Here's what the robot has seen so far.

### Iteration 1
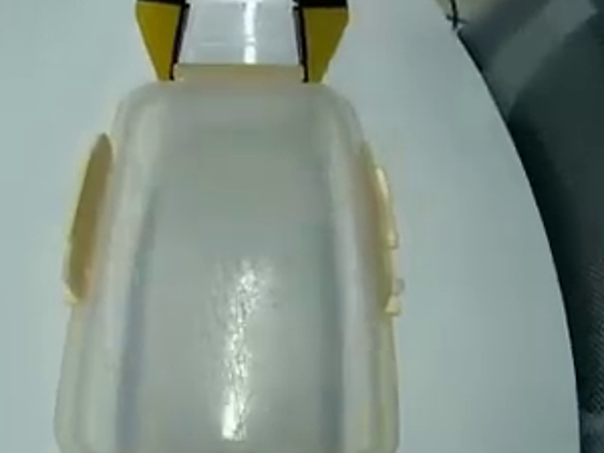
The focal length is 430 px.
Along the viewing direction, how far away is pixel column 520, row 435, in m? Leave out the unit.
0.203

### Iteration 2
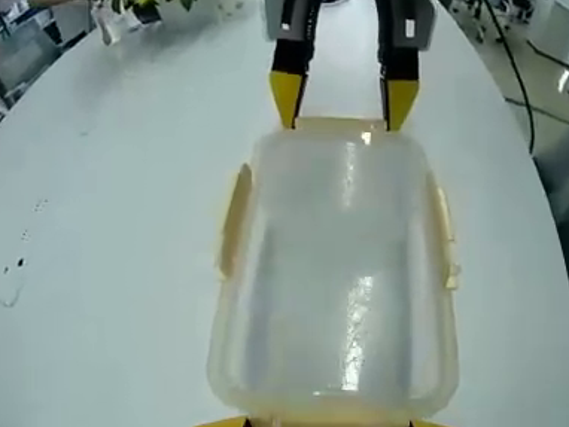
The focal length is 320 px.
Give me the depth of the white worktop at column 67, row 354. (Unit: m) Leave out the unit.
0.213
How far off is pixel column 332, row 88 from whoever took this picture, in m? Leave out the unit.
0.366
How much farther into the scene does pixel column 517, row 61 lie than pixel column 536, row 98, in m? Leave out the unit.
0.364
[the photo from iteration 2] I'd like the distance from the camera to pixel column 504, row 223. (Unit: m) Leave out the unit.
0.234
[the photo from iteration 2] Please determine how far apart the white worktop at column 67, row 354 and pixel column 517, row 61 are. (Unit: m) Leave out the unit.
3.375
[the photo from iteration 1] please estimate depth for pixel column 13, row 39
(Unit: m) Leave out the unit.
0.333
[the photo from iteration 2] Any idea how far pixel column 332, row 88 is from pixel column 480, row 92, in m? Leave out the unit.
0.207
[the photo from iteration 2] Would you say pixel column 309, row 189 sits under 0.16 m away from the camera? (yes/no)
No
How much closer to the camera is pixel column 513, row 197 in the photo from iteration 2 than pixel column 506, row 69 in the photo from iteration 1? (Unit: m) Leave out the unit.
0.138
